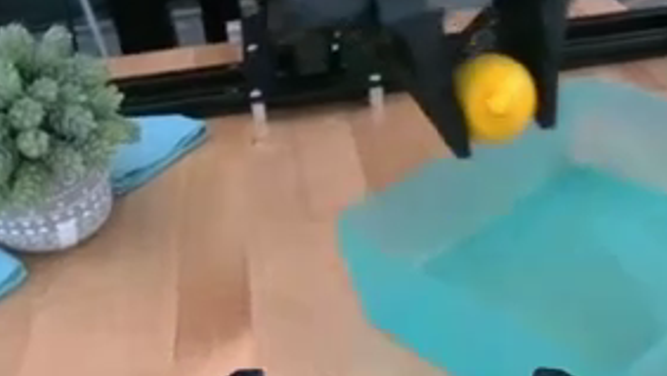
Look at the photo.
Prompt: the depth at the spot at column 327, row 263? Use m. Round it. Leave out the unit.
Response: 0.51

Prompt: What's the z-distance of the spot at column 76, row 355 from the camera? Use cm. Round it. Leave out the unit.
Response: 46

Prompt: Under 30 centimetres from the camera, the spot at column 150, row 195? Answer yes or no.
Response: No.

